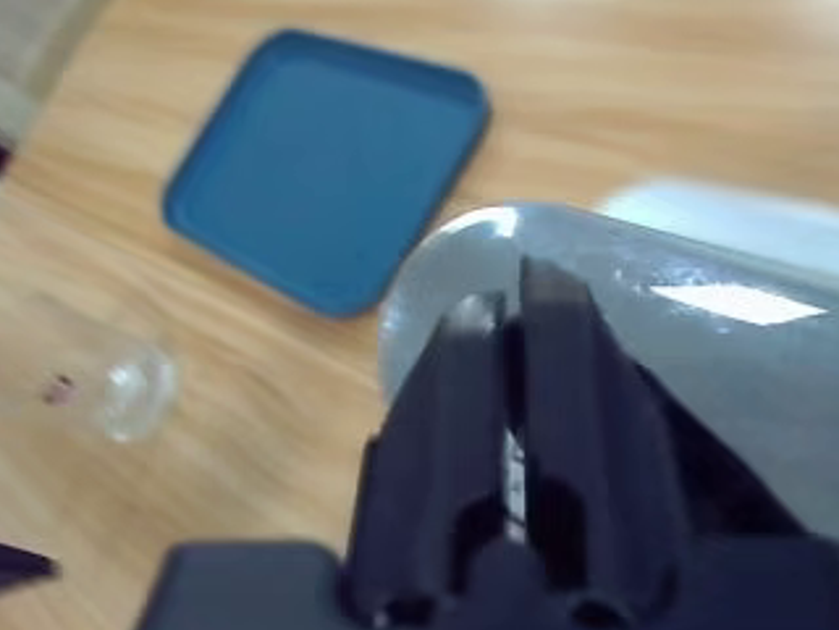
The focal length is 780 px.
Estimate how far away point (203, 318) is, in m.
0.503
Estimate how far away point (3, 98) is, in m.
0.860
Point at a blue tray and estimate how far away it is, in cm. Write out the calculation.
Position in the image: (334, 150)
Endpoints: (258, 276), (386, 53)
Apparent size = √((386 - 258)² + (276 - 53)²) = 257 px
Physical size ≈ 16.5 cm
Distance from the camera = focal length × physical size / apparent size = 780 × 16.5 / 257 = 50.1 cm
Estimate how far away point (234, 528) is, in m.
0.432
